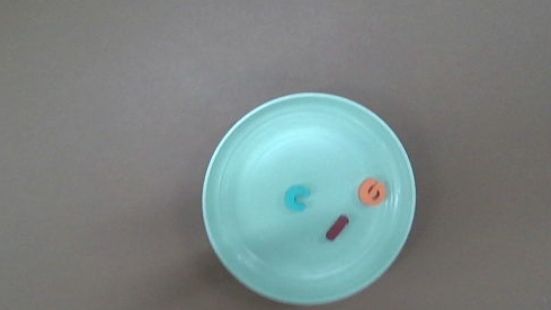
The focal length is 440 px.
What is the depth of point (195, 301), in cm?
43.7
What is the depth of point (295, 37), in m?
0.406
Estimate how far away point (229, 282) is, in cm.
43.5
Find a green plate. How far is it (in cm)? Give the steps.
Position in the image: (314, 144)
Edge pixels: (203, 198), (415, 198)
Size in pixels = 415 − 203 = 212 px
Real size ≈ 19.6 cm
Distance = focal length × real size / size in pixels = 440 × 19.6 / 212 = 40.7 cm
